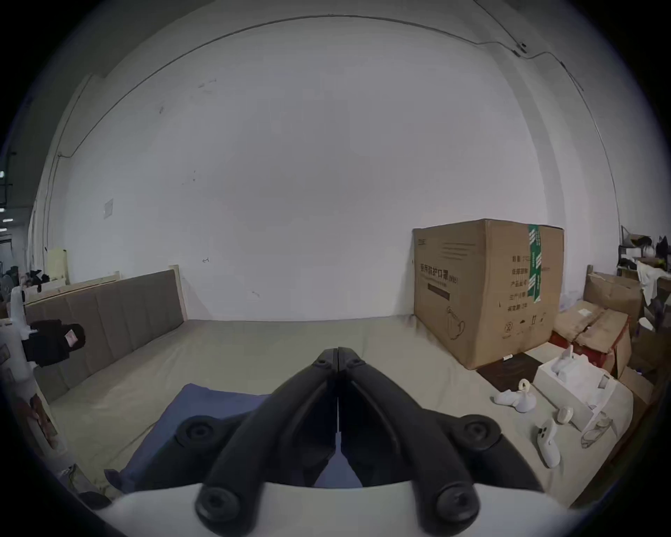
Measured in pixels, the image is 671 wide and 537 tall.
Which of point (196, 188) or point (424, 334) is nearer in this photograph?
point (424, 334)

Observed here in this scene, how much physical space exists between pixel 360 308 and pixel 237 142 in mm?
1287

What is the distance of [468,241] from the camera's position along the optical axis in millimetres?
559

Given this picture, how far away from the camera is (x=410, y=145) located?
991 mm

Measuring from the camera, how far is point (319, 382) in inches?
3.02

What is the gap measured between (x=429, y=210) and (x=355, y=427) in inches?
46.79

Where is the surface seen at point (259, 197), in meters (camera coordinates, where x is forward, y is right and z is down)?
(1.045, -0.438, -0.412)

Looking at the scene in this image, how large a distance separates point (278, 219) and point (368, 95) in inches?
39.24

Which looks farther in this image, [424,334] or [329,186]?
[329,186]

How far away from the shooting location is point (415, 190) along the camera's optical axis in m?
1.032

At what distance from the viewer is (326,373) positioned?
8.3 cm

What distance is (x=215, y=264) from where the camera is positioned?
1.094 meters

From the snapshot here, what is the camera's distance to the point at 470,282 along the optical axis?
55.8 cm

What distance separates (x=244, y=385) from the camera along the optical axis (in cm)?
52.9

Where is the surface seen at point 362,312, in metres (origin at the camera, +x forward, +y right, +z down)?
(1.125, 0.159, 0.254)

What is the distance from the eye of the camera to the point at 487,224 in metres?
0.463

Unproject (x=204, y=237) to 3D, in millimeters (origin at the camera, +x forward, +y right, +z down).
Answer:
(1073, -829, -200)

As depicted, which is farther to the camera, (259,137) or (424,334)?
(259,137)

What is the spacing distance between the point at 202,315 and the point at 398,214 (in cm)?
140.9

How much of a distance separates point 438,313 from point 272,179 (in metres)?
1.115

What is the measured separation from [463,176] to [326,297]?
3.781 feet
